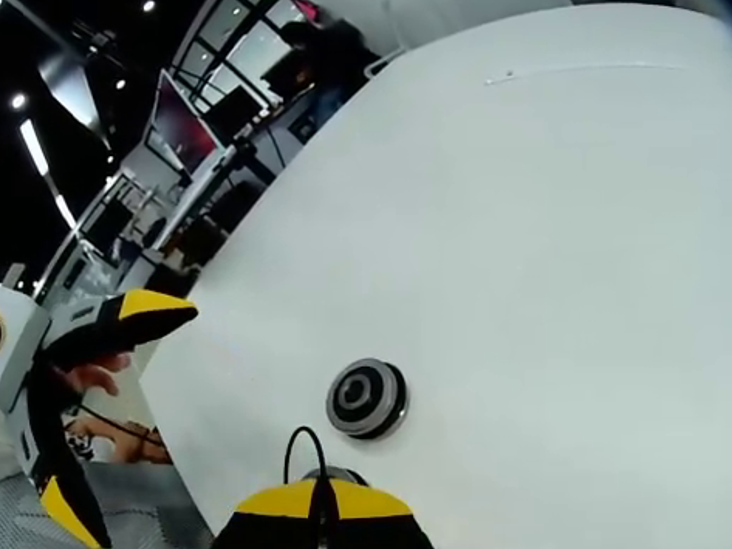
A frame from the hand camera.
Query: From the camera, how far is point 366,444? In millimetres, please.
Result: 156 millimetres
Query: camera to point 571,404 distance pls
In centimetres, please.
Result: 11.3 centimetres
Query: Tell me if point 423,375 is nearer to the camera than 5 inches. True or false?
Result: False
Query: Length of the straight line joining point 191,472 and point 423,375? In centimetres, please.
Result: 21.9 centimetres
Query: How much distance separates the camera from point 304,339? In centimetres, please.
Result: 24.6 centimetres
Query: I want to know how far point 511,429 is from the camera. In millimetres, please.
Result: 122 millimetres
